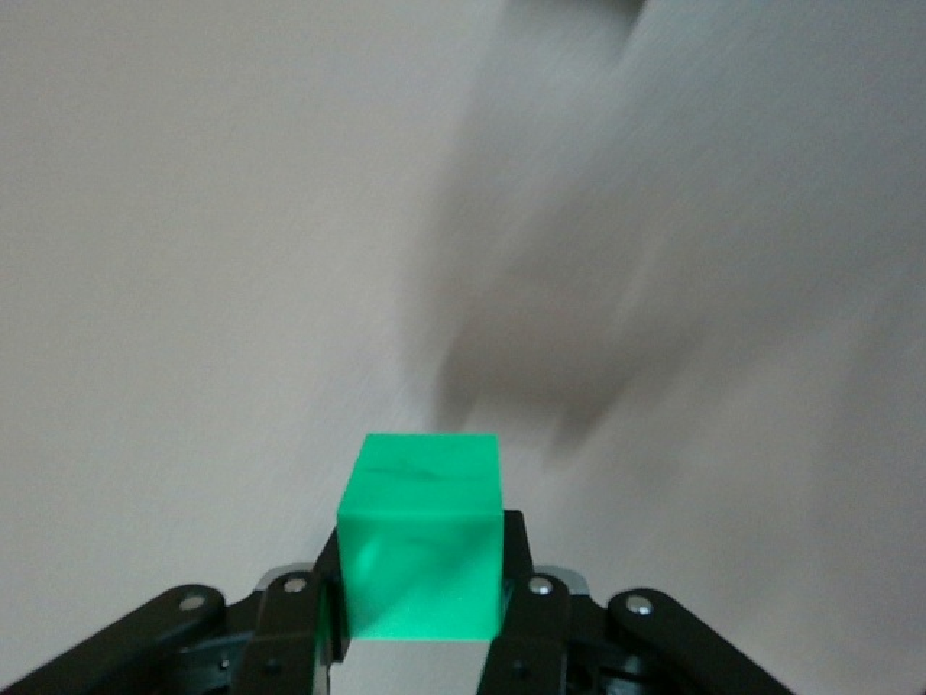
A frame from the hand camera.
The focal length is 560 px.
- Quick one: depth of the green cube? Measure in inches. Digits only.
= 4.5
- The green cube width? Measure in inches. Digits only.
= 1.3
